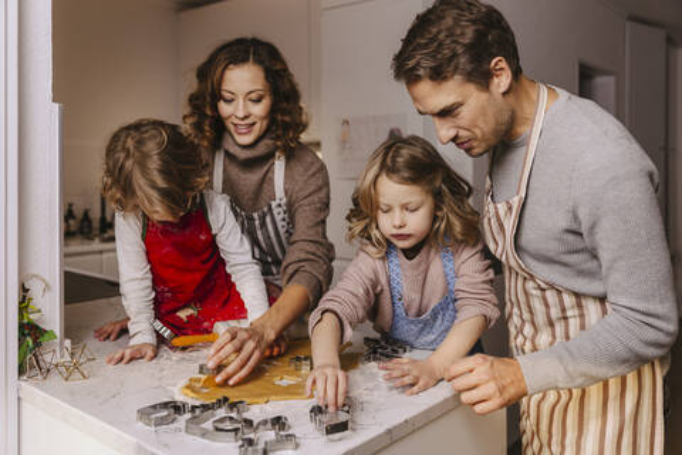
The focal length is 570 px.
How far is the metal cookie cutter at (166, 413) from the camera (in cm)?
80.2
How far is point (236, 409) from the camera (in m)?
0.839
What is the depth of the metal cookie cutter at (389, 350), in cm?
113.9
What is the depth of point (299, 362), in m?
1.027
